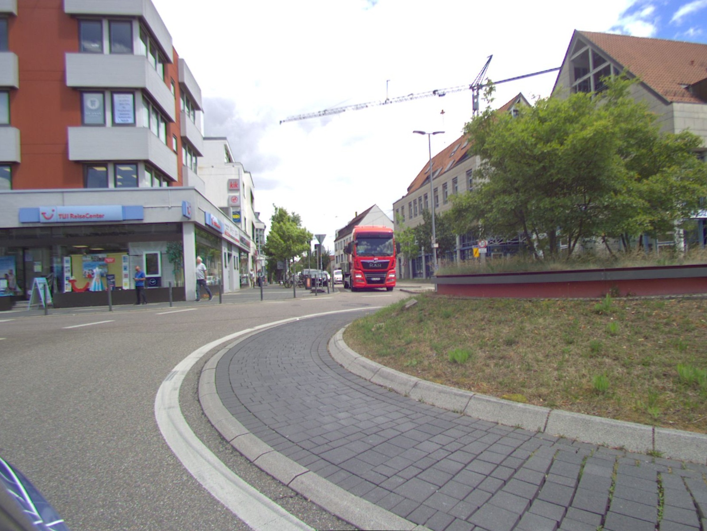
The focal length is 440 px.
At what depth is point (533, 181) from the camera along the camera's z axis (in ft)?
24.7

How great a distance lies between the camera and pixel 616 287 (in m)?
6.26

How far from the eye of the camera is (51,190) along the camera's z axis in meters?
22.5

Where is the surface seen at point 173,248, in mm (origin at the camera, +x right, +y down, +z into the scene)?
(-8155, -763, 20299)

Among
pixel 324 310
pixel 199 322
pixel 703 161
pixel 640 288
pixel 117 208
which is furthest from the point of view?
pixel 117 208

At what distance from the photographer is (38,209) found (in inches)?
765

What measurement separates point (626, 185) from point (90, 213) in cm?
2018

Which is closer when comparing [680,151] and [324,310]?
[680,151]

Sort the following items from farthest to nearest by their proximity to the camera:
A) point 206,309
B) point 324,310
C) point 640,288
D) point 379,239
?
point 379,239 → point 206,309 → point 324,310 → point 640,288

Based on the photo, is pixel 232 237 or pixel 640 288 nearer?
pixel 640 288

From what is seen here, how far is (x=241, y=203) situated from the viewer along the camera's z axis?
1706 inches

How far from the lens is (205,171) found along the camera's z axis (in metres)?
43.0

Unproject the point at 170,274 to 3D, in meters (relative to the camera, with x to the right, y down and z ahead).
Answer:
(-8.49, 0.39, 20.79)

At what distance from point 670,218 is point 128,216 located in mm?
19728

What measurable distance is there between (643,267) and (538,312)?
65.8 inches

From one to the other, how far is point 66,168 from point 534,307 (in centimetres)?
2426

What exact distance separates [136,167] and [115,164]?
98 cm

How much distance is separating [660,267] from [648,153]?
11.2 ft

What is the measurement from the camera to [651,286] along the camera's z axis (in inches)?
241

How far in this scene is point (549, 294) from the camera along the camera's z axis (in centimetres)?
673

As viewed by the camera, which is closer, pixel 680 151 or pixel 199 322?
pixel 680 151

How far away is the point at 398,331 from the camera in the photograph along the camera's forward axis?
23.9ft

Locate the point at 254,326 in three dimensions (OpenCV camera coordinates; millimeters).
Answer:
(-2499, 1502, 11314)
